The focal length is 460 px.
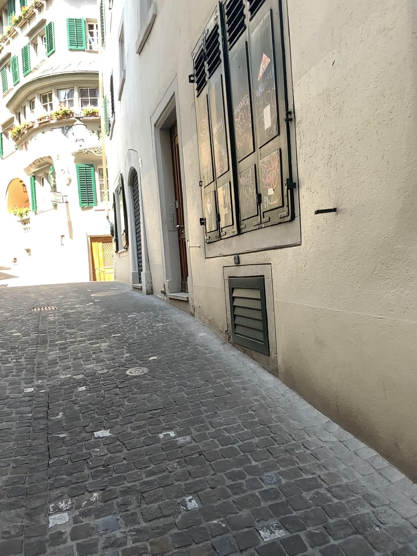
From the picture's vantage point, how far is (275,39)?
3.09m

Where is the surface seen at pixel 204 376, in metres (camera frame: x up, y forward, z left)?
(-0.79, 3.67, 0.04)

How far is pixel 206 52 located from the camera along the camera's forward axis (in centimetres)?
453

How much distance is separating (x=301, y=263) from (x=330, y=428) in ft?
3.34

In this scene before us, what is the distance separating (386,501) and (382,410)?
43 centimetres

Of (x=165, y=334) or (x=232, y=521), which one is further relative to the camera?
(x=165, y=334)

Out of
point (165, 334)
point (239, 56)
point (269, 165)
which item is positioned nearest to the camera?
point (269, 165)

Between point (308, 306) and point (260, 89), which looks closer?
point (308, 306)

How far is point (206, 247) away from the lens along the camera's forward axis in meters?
4.98

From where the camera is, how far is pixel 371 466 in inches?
90.0

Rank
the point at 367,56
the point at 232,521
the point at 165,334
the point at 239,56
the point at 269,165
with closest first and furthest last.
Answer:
the point at 232,521 < the point at 367,56 < the point at 269,165 < the point at 239,56 < the point at 165,334

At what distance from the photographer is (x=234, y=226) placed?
4094 millimetres

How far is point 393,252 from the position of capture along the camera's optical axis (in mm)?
2125

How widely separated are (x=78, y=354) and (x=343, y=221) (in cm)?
304

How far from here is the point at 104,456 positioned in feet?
8.40

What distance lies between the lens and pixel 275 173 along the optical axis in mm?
3209

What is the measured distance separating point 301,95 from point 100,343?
3.19m

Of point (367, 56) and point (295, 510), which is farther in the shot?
point (367, 56)

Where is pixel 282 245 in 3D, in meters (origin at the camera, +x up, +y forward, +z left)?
(0.22, 3.26, -0.51)

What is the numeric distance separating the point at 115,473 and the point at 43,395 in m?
1.36

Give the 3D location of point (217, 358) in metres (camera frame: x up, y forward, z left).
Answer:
(-0.72, 4.07, -0.07)

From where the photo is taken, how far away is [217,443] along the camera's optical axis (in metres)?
2.61

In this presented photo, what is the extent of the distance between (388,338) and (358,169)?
841mm
